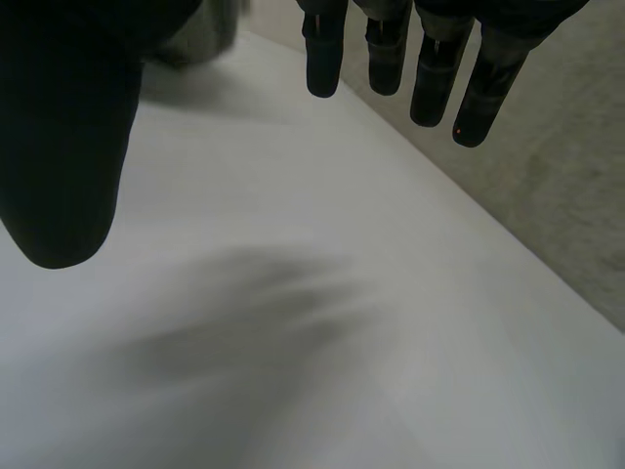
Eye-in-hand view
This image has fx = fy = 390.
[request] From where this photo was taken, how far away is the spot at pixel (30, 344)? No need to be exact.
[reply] 15 cm
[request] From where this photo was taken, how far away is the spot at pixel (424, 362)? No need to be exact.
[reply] 26 cm
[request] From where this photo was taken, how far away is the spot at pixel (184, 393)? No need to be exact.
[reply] 17 cm
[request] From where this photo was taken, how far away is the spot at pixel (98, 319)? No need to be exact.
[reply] 17 cm
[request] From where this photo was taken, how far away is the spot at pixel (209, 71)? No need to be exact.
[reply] 47 cm
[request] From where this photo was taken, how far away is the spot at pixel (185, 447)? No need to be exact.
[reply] 15 cm
